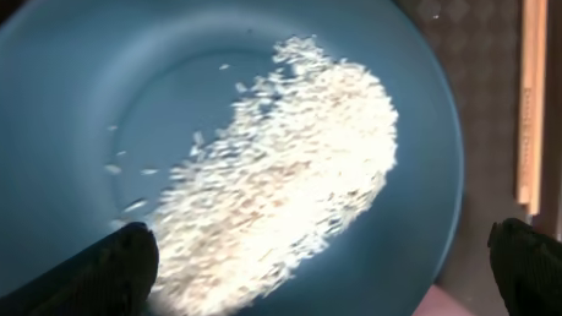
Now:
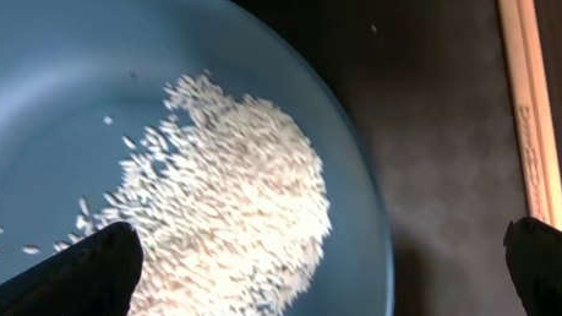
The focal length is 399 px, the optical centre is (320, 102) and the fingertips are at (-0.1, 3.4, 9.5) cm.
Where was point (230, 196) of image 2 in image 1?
[323, 136]
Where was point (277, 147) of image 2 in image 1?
[364, 102]
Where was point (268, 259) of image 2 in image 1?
[344, 186]
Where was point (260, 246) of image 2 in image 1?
[340, 176]
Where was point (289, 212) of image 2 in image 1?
[366, 151]
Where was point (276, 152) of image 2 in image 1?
[362, 105]
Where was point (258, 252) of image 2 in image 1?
[338, 181]
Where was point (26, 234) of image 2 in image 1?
[145, 157]
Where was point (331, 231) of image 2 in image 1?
[394, 167]
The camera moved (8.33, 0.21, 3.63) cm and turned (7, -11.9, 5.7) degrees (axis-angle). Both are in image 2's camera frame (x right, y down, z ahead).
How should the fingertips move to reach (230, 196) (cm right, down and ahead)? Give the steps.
In image 1: (323, 136)
Lens distortion: small
With the camera's turn undone = (323, 136) rotated by (-7, 11.9, -5.7) degrees = (414, 183)
Shift in x = 414 - 230 = 184 px
Pixels from centre = 414 - 320 = 94 px
Depth = (focal length * move right - pixels from centre * move ahead) / shift = (399 * 8.33 - 94 * 3.63) / 184 = (3323.67 - 341.22) / 184 = 2982.45 / 184 = 16.2 cm
Right of the camera = (x - centre x) * depth / focal length = (230 - 320) * 16.2 / 399 = -3.7 cm
Down from the camera = (y - centre y) * depth / focal length = (196 - 102) * 16.2 / 399 = 3.8 cm
Offset = (right, down, depth) - fingertips = (-3.7, 3.8, 16.2) - (-0.1, 3.4, 9.5) = (-3.6, 0.4, 6.7) cm
Between the fingers? no
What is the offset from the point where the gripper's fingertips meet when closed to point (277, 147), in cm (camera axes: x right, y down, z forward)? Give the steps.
In image 1: (364, 102)
Lens distortion: small
With the camera's turn undone = (364, 102) rotated by (-7, 11.9, -5.7) degrees = (454, 143)
Shift in x = 454 - 277 = 177 px
Pixels from centre = 454 - 320 = 134 px
Depth = (focal length * move right - pixels from centre * move ahead) / shift = (399 * 8.33 - 134 * 3.63) / 177 = (3323.67 - 486.42) / 177 = 2837.25 / 177 = 16.0 cm
Right of the camera = (x - centre x) * depth / focal length = (277 - 320) * 16.0 / 399 = -1.7 cm
Down from the camera = (y - centre y) * depth / focal length = (147 - 102) * 16.0 / 399 = 1.8 cm
Offset = (right, down, depth) - fingertips = (-1.7, 1.8, 16.0) - (-0.1, 3.4, 9.5) = (-1.6, -1.6, 6.5) cm
Between the fingers? no
